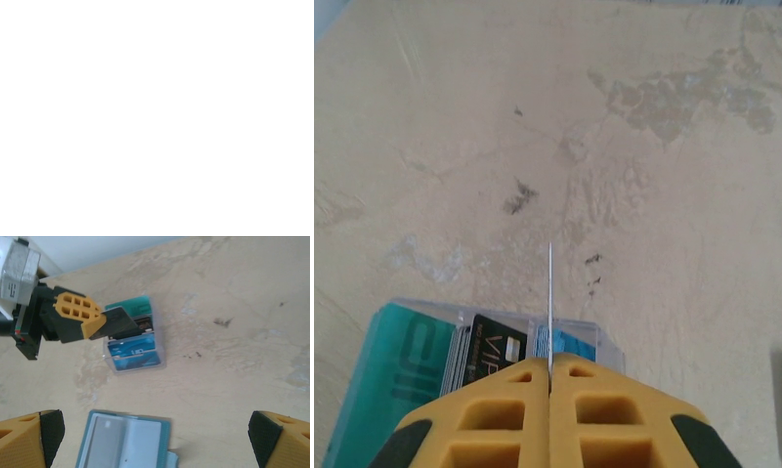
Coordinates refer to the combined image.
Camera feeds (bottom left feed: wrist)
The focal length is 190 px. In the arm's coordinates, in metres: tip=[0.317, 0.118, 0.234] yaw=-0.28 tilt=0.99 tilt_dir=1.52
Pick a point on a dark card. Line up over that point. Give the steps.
Dark card: pixel (119, 323)
Going straight down, the gripper lands at: (206, 440)
Offset right in the picture ≈ -0.092 m
Offset up in the picture ≈ 0.150 m
Picture right, in the arm's axes = (cos(yaw), sin(yaw)) = (cos(-0.28), sin(-0.28)) = (0.961, -0.276)
Picture up, in the arm's axes = (-sin(yaw), cos(yaw)) = (0.276, 0.961)
Move = offset right × picture right + offset up × picture up = -0.092 × (0.961, -0.276) + 0.150 × (0.276, 0.961) = (-0.047, 0.170) m
New position = tip + move = (0.317, 0.118) + (-0.047, 0.170) = (0.270, 0.288) m
Length of the move = √((-0.047)² + 0.170²) = 0.176 m
Lined up before moving (within 0.02 m)? 0.176 ≥ 0.02, so no
